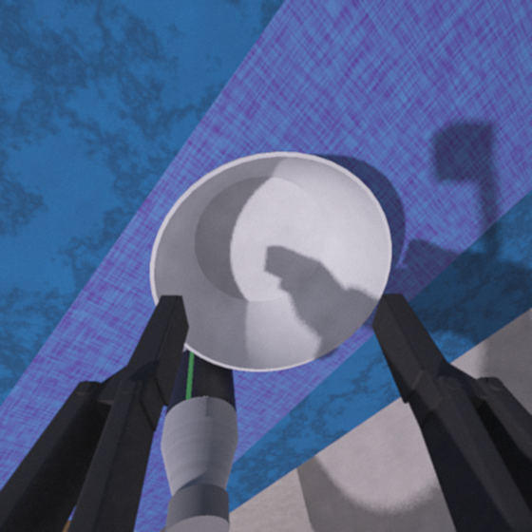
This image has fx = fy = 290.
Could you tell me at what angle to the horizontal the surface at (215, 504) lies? 90 deg
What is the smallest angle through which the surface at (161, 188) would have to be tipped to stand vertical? 89 deg
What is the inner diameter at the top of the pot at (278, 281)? 5.7 inches
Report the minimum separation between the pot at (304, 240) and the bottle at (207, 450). 0.2 inches
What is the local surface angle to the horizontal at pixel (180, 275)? 68 deg
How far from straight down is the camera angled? 28 deg
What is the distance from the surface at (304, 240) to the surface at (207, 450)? 6.2 inches
